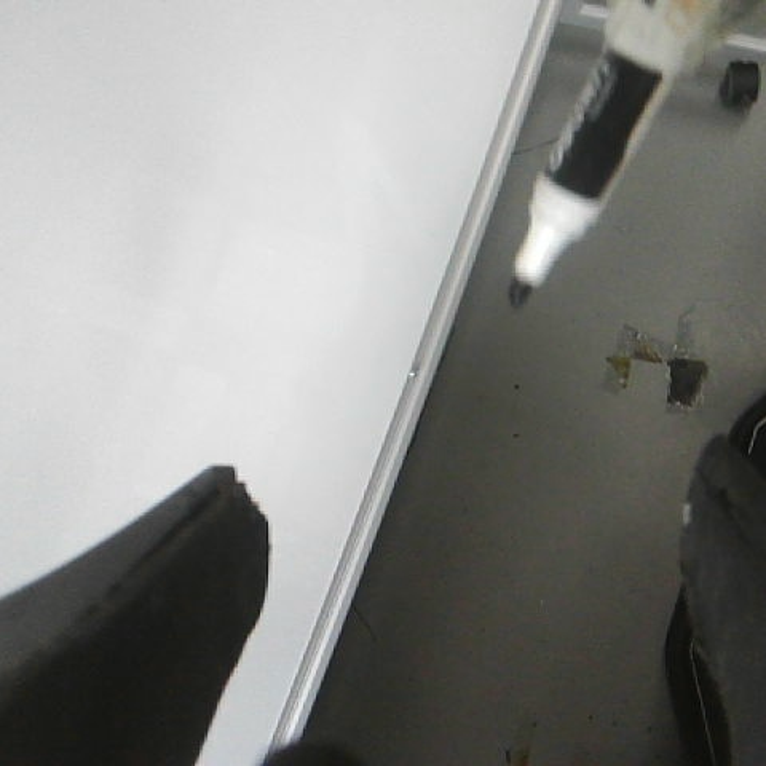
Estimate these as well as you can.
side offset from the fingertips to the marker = right 27 mm
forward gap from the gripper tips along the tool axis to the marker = 64 mm
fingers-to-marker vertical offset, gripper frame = up 58 mm
